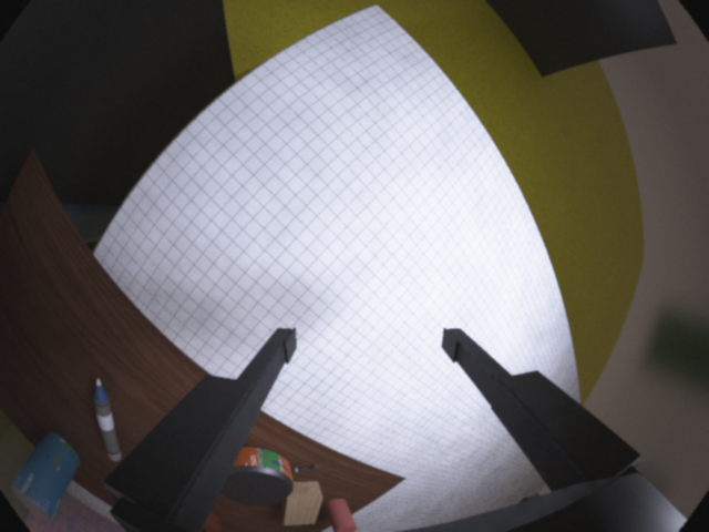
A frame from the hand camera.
Which has the lower depth value, the can at (258, 478) or the cylinder at (340, 515)? Reply in plain English.
Looks like the can.
Which has the lower depth value, the marker at (106, 419) or the block at (301, 503)? Reply in plain English.
Looks like the marker.
Which has the lower depth value, the surface at (389, 40) or the surface at (561, 302)? Reply in plain English.
Looks like the surface at (389, 40).
Which has the lower depth value, the surface at (454, 188) or the surface at (133, 94)? Reply in plain English.
Looks like the surface at (454, 188).
